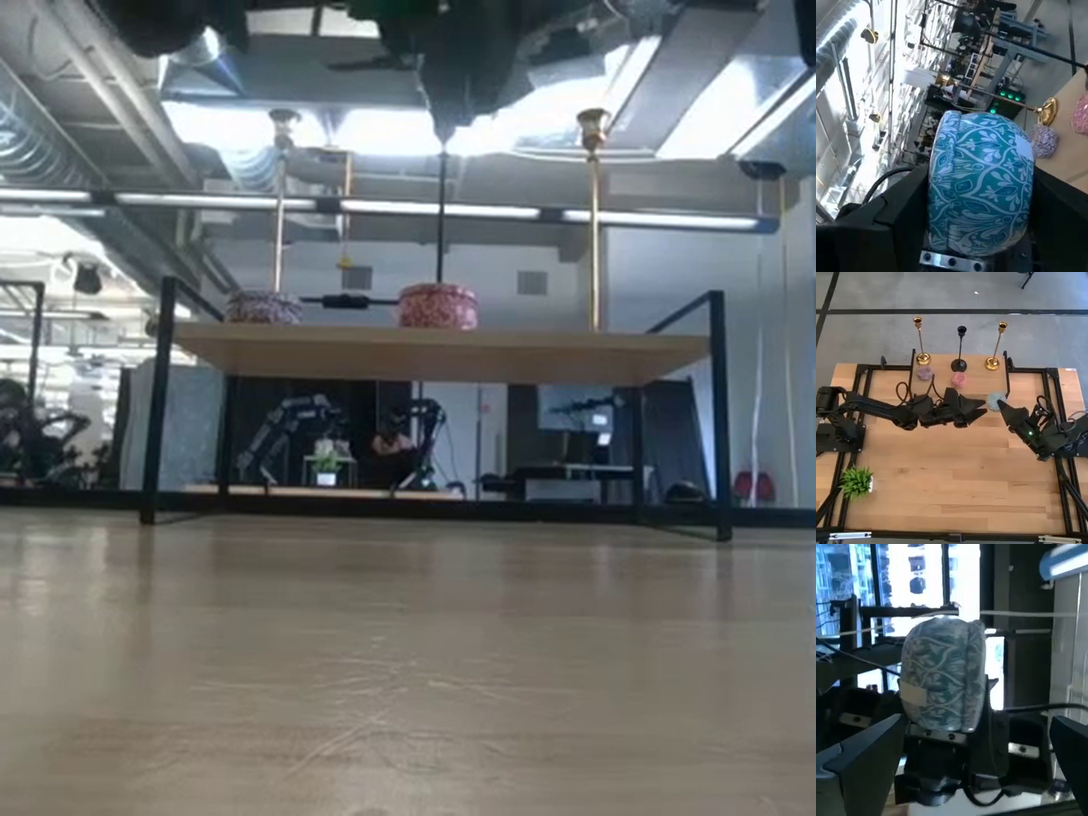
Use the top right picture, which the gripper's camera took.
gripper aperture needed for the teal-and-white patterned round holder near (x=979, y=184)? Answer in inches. 1.5
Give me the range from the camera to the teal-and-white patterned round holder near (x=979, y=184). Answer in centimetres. 8.5
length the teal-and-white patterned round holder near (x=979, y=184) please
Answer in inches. 2.2
